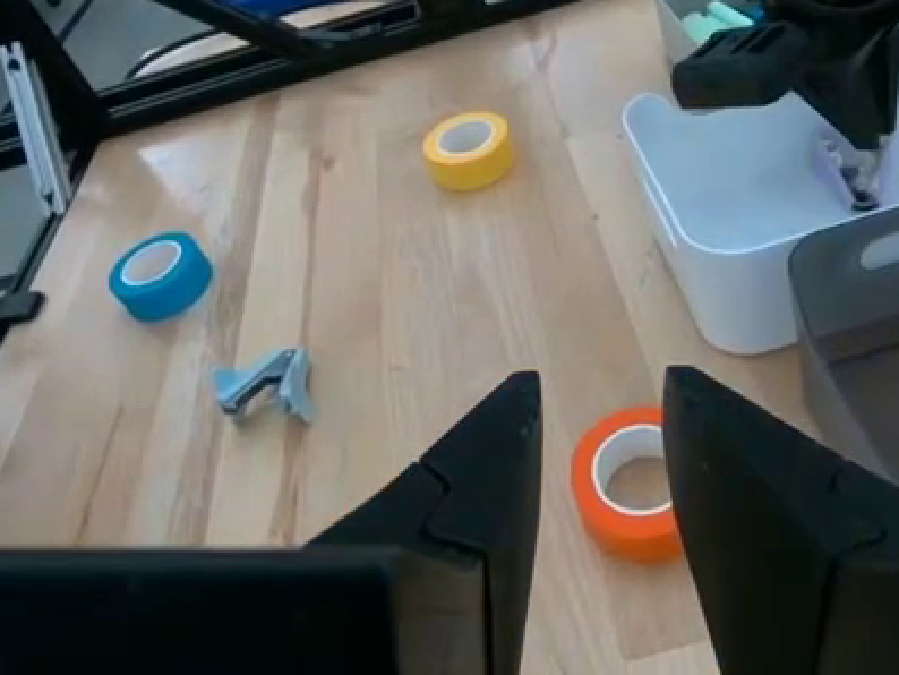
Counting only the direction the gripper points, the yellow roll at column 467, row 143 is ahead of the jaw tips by 0.420 m.
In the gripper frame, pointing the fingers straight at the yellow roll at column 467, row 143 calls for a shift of 0.054 m to the left and 0.042 m down.
